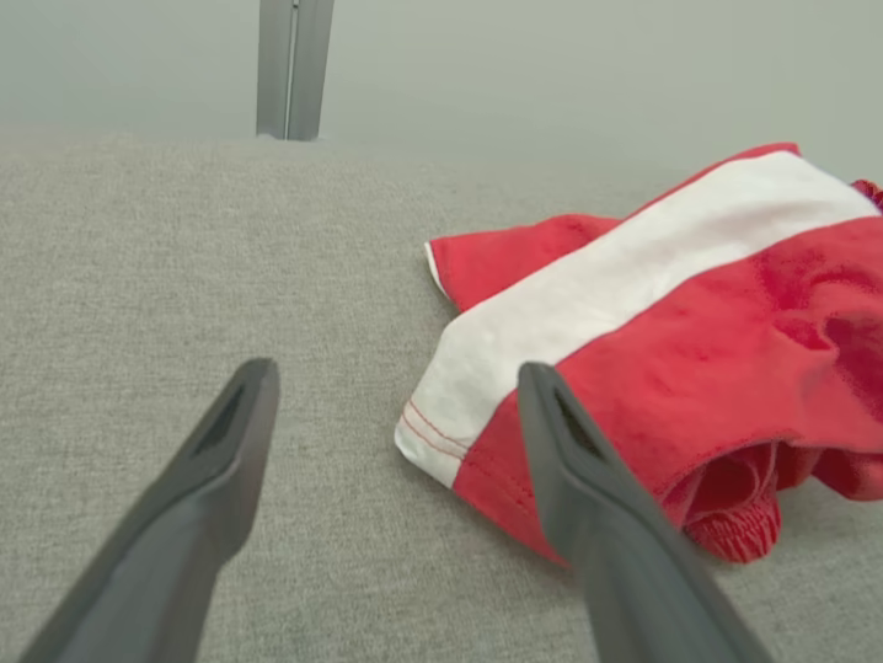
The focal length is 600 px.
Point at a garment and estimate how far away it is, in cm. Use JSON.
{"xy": [740, 322], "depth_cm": 16.5}
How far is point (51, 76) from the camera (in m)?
0.604
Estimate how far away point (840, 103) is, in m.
0.824
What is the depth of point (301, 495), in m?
0.186
